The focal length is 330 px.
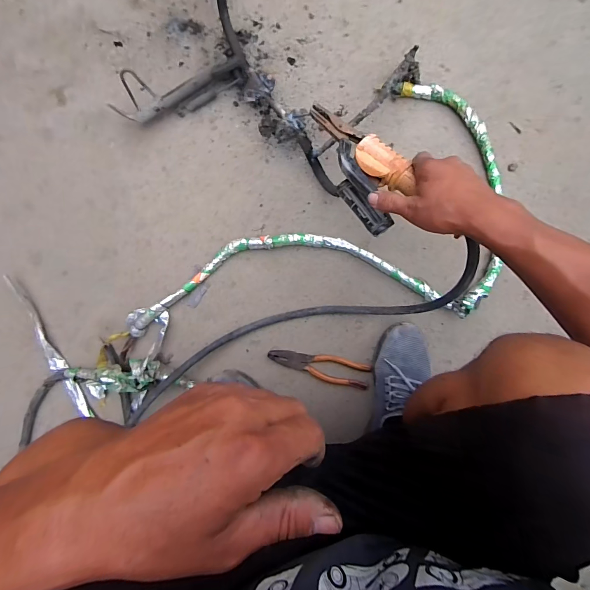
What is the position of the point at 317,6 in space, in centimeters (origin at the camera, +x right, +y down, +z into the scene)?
(3.8, -48.7, 55.2)

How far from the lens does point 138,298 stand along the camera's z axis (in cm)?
61.0

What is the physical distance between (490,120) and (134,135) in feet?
2.038

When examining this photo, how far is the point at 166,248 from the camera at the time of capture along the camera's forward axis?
0.604 metres

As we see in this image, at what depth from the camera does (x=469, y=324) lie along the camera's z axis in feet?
1.941

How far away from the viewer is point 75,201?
591 millimetres

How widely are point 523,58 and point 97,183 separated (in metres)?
0.761

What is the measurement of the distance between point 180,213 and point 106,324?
249 mm

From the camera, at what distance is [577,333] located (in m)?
0.316

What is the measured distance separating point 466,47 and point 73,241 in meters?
0.764

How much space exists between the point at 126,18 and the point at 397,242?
0.608m

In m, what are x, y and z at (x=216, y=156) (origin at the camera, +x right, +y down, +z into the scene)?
(-0.141, -0.249, 0.588)

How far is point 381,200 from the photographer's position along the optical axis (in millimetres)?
407

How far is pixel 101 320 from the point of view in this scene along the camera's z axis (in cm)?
60.8

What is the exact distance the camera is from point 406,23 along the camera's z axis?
55.2 cm

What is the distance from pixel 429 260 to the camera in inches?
23.31

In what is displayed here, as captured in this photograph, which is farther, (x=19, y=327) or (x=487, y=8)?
(x=19, y=327)

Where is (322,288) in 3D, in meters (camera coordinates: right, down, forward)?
(0.051, -0.012, 0.601)

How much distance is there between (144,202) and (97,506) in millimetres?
550
